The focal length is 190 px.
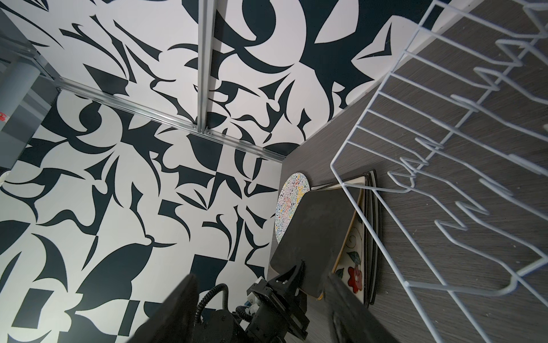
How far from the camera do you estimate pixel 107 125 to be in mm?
753

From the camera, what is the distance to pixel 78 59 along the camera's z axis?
1.989ft

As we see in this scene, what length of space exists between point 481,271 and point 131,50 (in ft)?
2.657

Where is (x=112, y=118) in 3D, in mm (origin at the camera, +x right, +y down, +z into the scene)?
(-591, -206, 765)

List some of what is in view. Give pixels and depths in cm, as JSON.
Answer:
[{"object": "dark square plate", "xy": [311, 226], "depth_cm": 42.4}]

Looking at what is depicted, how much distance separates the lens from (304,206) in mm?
486

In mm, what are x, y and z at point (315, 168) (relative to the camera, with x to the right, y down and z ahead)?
(171, -16, 612)

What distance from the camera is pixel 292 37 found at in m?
0.433

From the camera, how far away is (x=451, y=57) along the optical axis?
0.303 m

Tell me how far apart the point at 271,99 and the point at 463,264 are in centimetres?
55.1

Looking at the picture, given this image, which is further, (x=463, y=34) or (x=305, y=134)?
(x=305, y=134)

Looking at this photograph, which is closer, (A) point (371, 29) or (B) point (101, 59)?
(A) point (371, 29)

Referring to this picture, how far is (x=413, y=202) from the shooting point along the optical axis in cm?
30.2

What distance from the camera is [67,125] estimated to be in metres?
0.707

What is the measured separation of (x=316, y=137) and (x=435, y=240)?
1.449 ft

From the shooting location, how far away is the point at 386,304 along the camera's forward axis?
0.990ft

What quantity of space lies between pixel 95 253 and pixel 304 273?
70.3 cm

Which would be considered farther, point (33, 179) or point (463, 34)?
point (33, 179)
